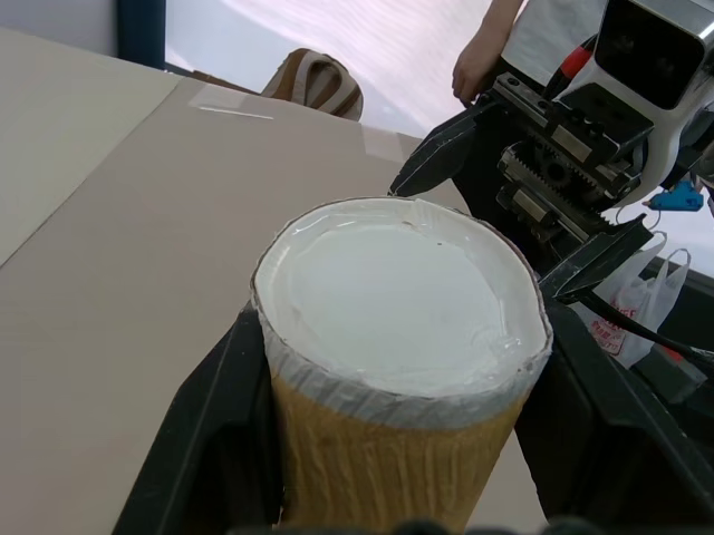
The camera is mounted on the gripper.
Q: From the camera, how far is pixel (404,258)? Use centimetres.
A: About 8.2 centimetres
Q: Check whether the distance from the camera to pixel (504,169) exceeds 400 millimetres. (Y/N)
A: N
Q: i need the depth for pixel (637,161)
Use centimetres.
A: About 17.3 centimetres
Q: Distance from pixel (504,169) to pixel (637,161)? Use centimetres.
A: About 5.0 centimetres
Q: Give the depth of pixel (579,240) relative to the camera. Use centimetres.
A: About 18.3 centimetres
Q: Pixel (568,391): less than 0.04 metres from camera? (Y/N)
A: N
